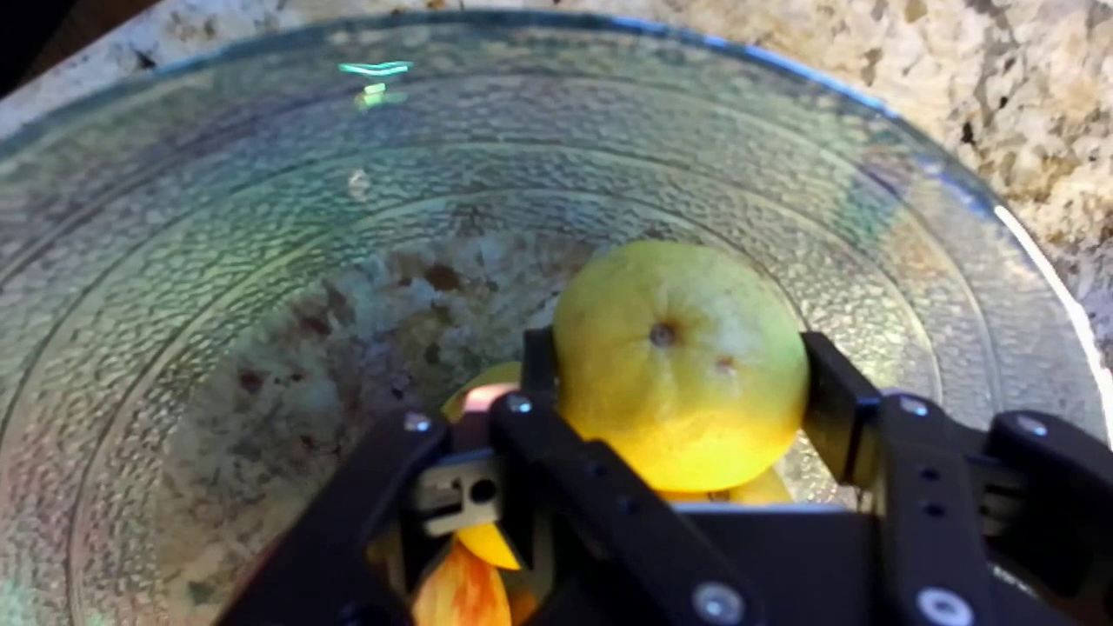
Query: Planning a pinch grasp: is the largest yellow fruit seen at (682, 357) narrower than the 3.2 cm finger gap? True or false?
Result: false
